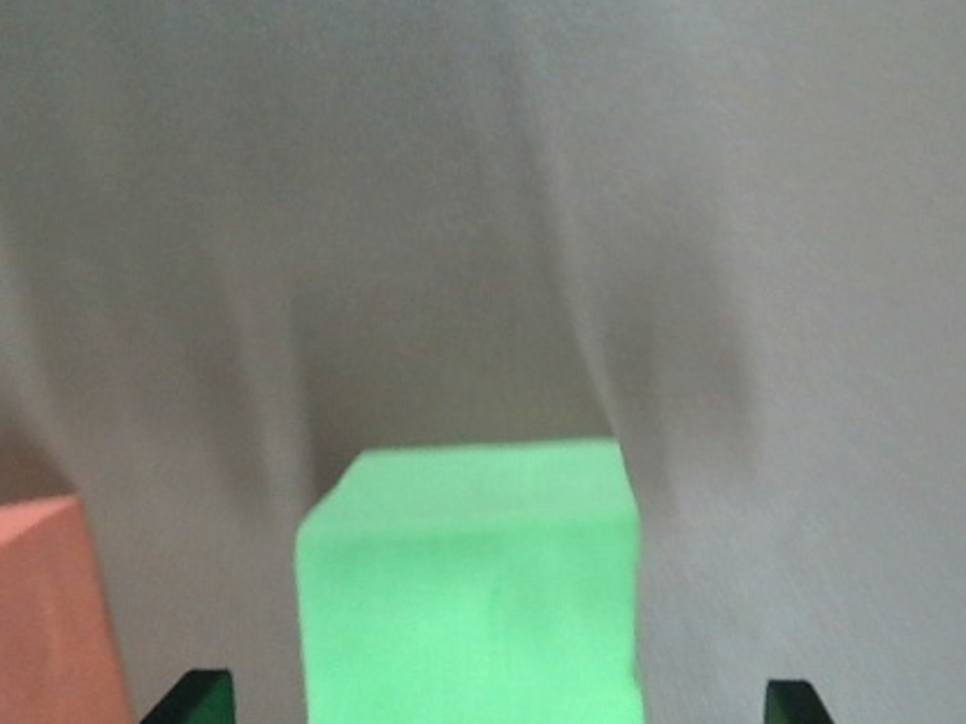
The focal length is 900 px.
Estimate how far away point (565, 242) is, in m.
0.202
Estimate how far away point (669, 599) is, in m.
0.215
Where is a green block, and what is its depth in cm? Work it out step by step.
Location: (465, 572)
Edges: (304, 658), (631, 640)
Span in the image = sqrt((631 - 304)^2 + (658 - 640)^2) = 327 px
Actual span: about 5.6 cm
Distance = focal length * actual span / span in the image = 900 * 5.6 / 327 = 15.4 cm
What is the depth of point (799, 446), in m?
0.209
